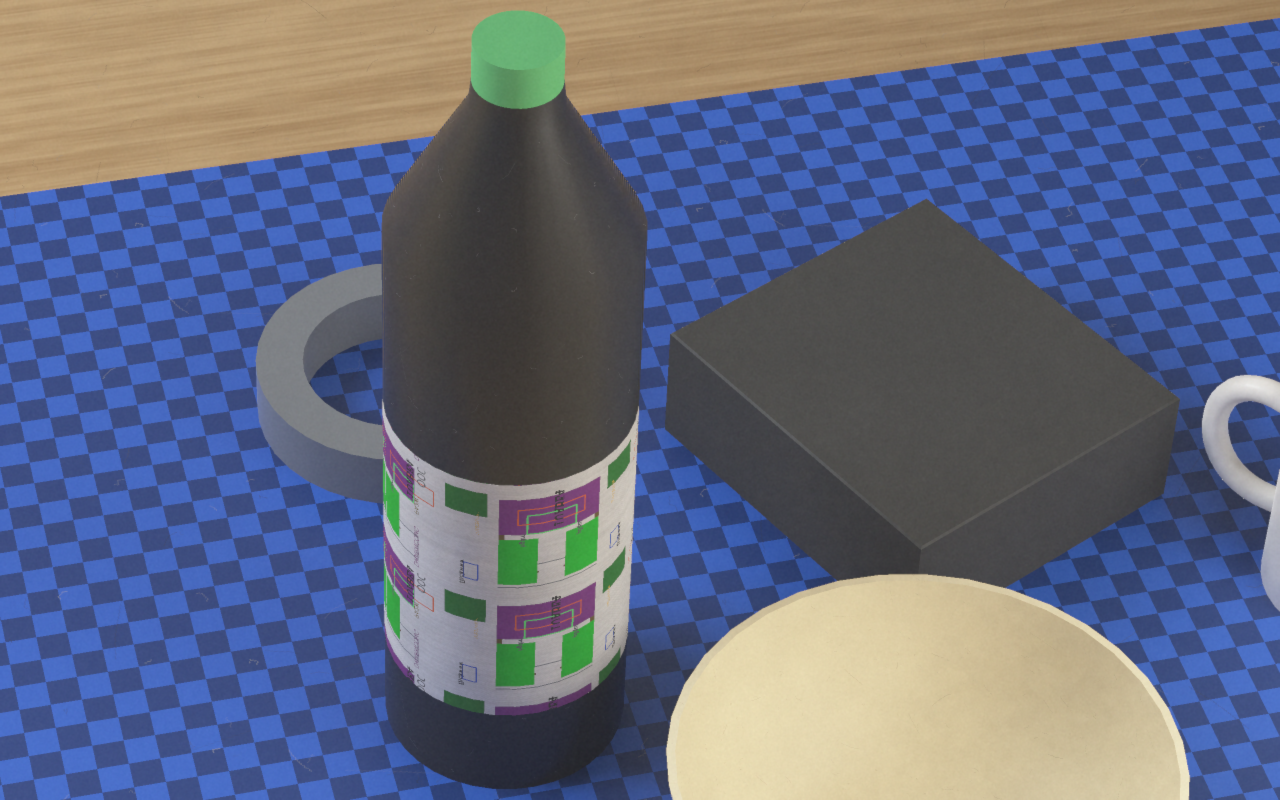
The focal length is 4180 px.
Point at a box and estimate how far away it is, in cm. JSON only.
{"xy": [919, 409], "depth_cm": 158.4}
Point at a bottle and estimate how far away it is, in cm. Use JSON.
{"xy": [510, 425], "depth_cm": 138.3}
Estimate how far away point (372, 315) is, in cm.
166.8
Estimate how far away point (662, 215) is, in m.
1.739
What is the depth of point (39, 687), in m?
1.537
